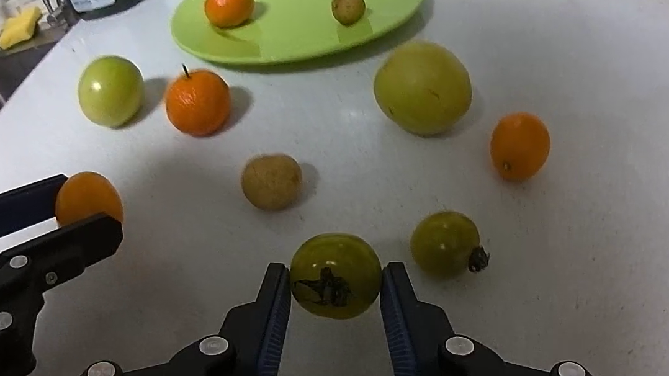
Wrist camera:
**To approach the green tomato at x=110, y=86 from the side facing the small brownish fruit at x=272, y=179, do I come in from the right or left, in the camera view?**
Right

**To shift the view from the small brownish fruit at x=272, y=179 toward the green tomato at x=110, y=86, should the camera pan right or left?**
Left

